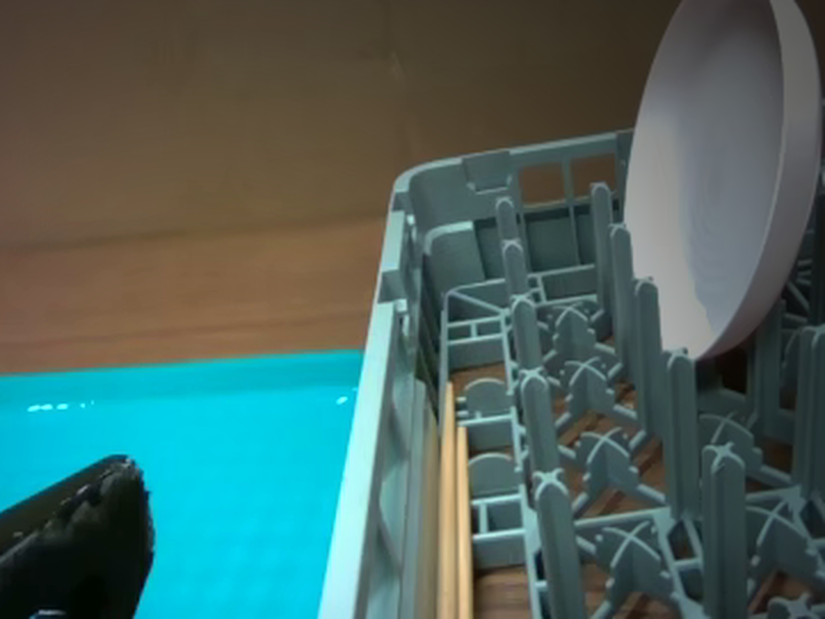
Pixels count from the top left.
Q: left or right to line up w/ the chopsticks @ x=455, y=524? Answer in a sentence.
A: Relative to the end effector, the chopsticks @ x=455, y=524 falls on the left.
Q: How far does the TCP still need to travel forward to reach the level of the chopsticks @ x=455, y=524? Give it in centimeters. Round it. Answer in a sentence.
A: In the pointing direction, the distance still to close between the jaws and the chopsticks @ x=455, y=524 is 15 centimeters.
